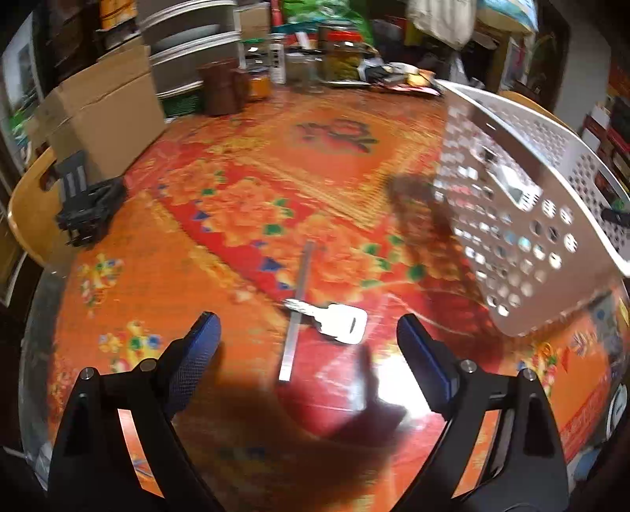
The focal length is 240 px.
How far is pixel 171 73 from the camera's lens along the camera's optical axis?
0.375 m

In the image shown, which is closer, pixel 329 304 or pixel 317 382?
pixel 317 382

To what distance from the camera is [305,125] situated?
35.7cm

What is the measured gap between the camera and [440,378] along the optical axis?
0.214 feet

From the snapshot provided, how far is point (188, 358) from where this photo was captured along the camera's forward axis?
3.06 inches

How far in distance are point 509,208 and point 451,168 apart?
79 mm

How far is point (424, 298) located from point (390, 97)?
1.646ft

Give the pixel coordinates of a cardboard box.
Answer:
[102,114]

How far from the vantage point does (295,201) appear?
243 millimetres

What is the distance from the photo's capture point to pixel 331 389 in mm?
138

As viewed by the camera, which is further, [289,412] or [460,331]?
[460,331]

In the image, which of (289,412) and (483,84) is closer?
(289,412)

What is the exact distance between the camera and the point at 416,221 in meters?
0.222

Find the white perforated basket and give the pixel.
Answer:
(531, 189)

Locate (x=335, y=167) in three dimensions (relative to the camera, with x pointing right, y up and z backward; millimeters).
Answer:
(32, 97, -278)

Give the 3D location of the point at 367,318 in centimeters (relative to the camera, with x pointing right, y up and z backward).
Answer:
(4.3, -5.0, -16.7)

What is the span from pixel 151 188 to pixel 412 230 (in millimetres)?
328

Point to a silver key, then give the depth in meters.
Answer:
[343, 323], 0.154 meters

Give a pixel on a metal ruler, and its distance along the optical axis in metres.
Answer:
(291,347), 0.153 metres

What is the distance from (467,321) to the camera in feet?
0.516

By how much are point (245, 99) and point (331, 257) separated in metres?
0.403
